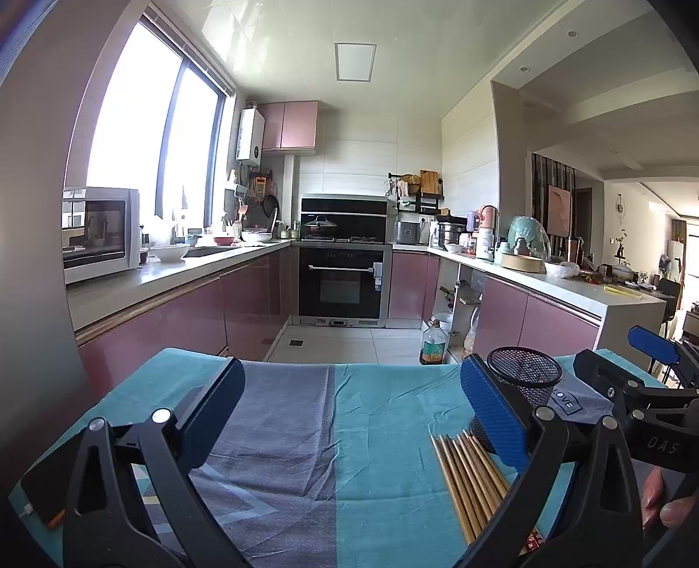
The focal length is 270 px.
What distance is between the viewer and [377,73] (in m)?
1.787

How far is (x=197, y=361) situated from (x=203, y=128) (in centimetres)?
224.8

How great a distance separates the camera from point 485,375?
85 mm

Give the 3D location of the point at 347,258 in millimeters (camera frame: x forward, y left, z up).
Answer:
(2416, 47, 214)

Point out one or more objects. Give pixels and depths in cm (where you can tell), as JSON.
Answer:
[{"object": "mesh cup", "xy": [524, 380]}, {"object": "chopsticks", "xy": [467, 476], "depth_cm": 18.0}]

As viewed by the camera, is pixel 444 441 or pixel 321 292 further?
pixel 321 292

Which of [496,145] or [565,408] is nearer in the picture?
[565,408]

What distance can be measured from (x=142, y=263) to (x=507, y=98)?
2.545 m

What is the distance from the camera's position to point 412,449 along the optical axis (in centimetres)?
23.2

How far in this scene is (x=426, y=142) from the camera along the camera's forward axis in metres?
2.742

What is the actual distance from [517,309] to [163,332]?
1317mm

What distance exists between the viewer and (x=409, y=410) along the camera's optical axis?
296mm

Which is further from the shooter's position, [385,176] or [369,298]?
[385,176]

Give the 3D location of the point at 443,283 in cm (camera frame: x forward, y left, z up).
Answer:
(211.7, -73.9, -0.9)

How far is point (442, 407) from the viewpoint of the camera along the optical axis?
0.983ft

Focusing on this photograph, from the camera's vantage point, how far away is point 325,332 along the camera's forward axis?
95.05 inches

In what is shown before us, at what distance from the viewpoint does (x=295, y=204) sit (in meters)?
2.828

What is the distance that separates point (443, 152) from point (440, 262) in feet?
4.790
